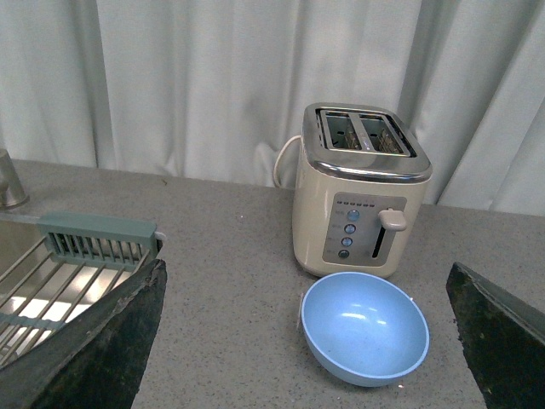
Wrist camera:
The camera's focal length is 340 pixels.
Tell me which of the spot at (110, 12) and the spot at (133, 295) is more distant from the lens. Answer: The spot at (110, 12) is more distant.
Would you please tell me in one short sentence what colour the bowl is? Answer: The bowl is light blue.
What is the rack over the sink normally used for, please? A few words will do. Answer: Drying washed dishes
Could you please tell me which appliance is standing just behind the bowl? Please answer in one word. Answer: Toaster
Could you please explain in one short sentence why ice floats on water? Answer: Ice floats because it is less dense than liquid water.
